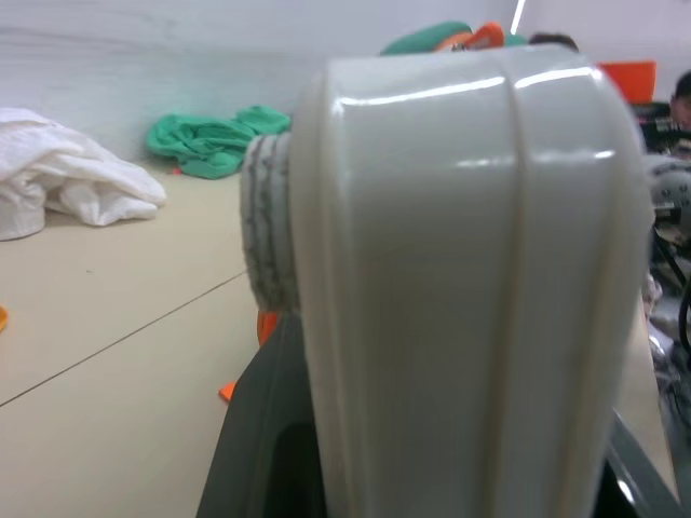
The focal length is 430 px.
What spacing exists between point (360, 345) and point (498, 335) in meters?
0.017

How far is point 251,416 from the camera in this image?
0.062 metres

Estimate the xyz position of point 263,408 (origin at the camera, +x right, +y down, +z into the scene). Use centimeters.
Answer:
(-1.2, 2.2, 6.2)

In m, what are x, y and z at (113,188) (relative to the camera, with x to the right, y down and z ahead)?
(-0.283, -0.089, 0.518)

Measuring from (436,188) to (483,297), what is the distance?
0.048 ft

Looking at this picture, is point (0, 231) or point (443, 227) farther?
point (0, 231)

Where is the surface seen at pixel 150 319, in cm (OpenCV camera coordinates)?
(-17.2, 5.3, 37.6)

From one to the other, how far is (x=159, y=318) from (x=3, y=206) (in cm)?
23.3

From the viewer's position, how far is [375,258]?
0.162 feet

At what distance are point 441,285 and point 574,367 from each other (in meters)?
0.021

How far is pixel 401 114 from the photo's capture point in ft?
0.165

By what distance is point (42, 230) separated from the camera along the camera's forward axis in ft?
1.584

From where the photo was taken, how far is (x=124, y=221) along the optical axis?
53.8 cm

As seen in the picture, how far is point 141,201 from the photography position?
54.1 cm

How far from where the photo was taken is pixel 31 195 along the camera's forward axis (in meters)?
0.464

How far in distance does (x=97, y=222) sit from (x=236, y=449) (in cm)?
53.0

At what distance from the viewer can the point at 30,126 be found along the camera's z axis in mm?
478

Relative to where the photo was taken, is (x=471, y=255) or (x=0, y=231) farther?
(x=0, y=231)

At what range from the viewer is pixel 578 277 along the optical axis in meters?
0.050

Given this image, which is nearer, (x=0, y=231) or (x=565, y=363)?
(x=565, y=363)
